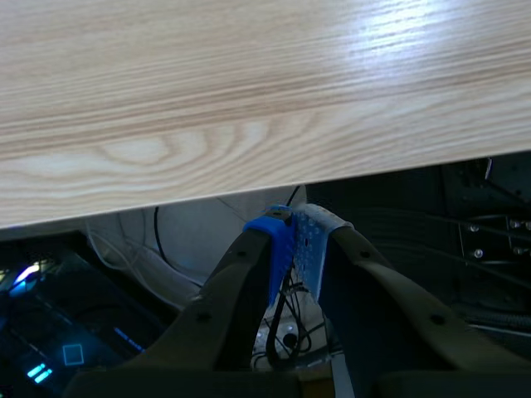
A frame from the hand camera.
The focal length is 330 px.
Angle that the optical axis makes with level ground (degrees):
87°
